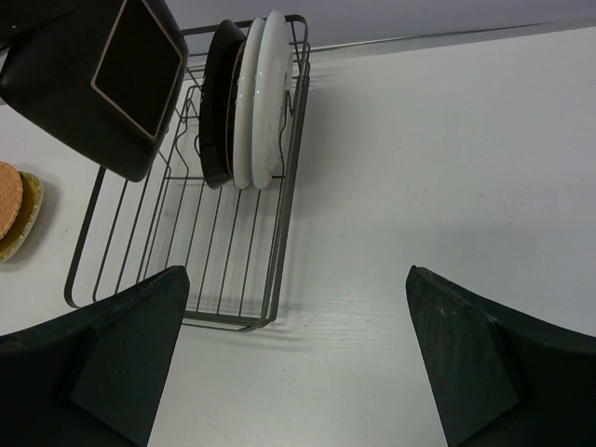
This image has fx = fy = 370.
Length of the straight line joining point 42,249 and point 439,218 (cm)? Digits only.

61.6

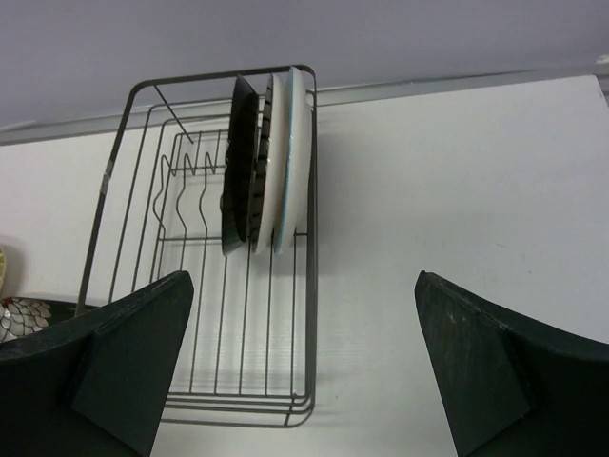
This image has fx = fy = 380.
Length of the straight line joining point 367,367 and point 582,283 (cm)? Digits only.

26.3

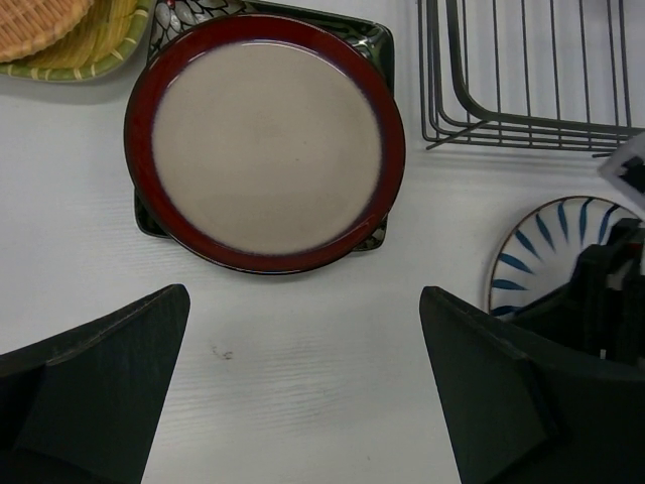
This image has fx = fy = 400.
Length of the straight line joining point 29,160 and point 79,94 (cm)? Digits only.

6.3

